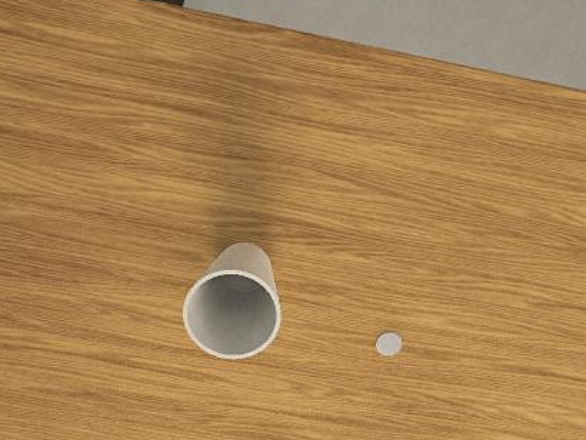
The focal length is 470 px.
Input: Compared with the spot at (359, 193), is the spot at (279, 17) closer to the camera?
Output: No
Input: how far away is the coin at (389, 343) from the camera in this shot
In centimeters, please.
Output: Roughly 43.3 cm.
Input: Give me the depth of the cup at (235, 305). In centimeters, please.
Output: It's 39.6 cm away.
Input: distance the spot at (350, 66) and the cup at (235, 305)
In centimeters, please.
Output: I'd say 21.4 cm.
